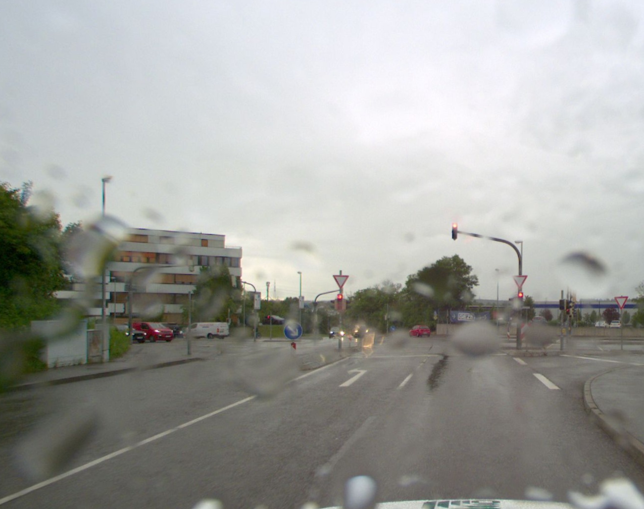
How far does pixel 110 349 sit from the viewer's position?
23233 millimetres

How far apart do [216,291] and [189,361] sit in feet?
191

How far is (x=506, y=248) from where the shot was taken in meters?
24.0

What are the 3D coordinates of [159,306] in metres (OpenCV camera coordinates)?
(-24.19, 8.56, 86.04)

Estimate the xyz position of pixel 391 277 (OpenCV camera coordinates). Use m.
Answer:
(3.87, 1.14, 25.65)

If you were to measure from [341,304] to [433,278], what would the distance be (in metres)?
53.3

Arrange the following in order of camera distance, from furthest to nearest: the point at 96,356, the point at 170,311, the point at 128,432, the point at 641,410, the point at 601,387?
1. the point at 170,311
2. the point at 96,356
3. the point at 601,387
4. the point at 128,432
5. the point at 641,410

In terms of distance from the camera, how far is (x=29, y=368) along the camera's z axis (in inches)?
684

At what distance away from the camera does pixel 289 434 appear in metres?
6.60

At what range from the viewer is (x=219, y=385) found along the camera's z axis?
1280cm

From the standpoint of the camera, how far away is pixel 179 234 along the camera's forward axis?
88034 mm

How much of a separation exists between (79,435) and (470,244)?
20565 mm

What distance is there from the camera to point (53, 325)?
61.1 ft

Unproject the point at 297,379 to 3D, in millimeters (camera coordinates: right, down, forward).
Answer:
(-552, 3342, 13447)

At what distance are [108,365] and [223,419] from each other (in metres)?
12.4

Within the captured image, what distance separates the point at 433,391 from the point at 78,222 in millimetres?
28057

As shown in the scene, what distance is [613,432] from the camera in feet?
16.8

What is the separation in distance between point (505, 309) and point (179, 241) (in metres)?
73.7

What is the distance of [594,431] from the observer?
18.6 feet

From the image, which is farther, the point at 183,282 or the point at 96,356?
the point at 183,282

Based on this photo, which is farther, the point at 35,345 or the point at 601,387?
the point at 35,345

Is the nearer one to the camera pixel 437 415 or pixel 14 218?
pixel 437 415

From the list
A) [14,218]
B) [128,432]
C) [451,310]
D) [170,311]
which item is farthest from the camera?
[170,311]
